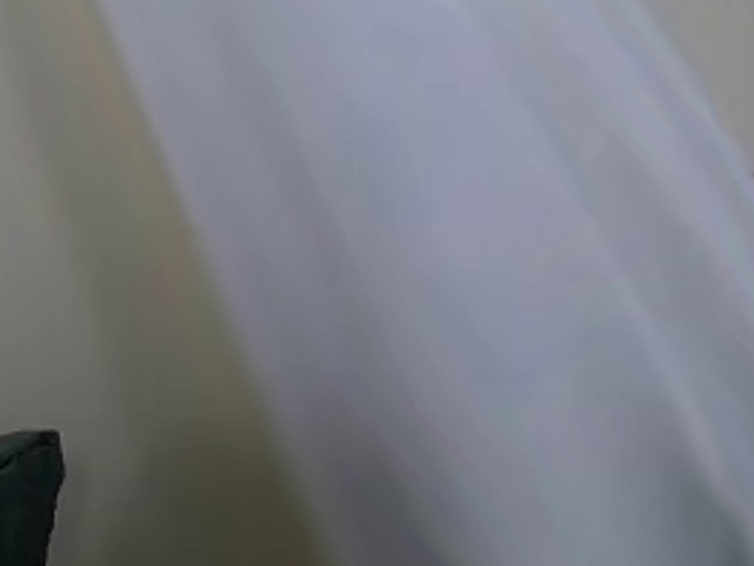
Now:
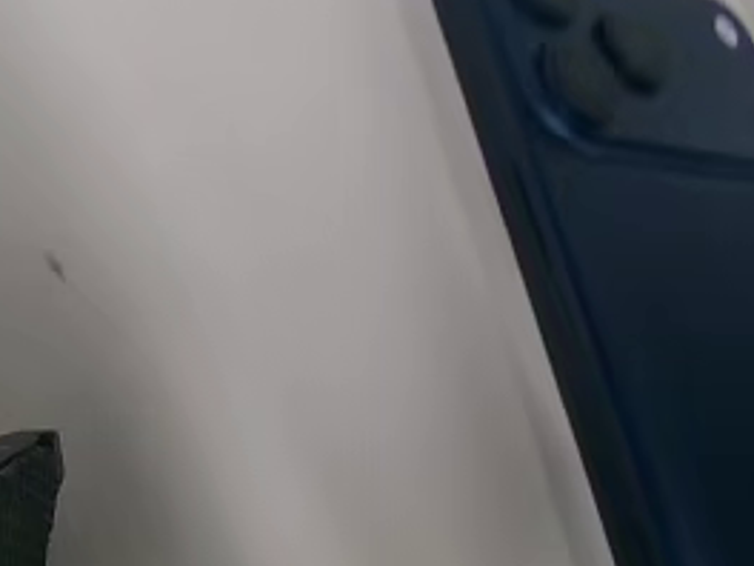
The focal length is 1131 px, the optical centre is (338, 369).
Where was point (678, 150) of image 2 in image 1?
out of view
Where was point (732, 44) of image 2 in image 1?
out of view
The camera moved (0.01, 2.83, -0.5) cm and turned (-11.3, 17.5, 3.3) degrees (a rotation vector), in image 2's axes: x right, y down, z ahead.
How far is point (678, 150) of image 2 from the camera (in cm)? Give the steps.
Match in image 1: out of view, so can't triangulate
Depth by eye ≈ 18.5 cm
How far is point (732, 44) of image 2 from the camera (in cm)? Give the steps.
Match in image 1: out of view, so can't triangulate
Depth by eye ≈ 21.0 cm
